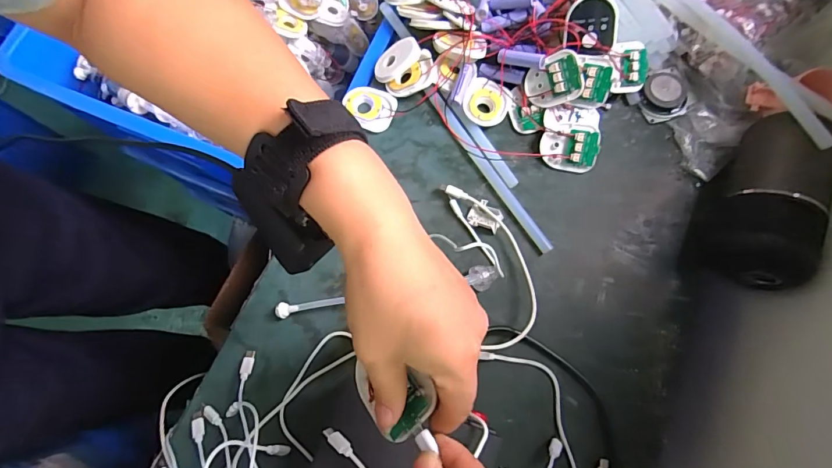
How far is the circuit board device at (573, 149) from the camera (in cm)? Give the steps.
Edges: (538, 149), (600, 149)
Real size ≈ 6.4 cm
Size in the image = 600 - 538 = 62 px
Focal length ≈ 430 px
Distance from the camera = focal length * real size / size in the image = 430 * 6.4 / 62 = 44.4 cm
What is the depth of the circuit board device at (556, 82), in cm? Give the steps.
Edges: (523, 80), (583, 80)
Real size ≈ 6.2 cm
Size in the image = 583 - 523 = 60 px
Distance from the camera = focal length * real size / size in the image = 430 * 6.2 / 60 = 44.4 cm
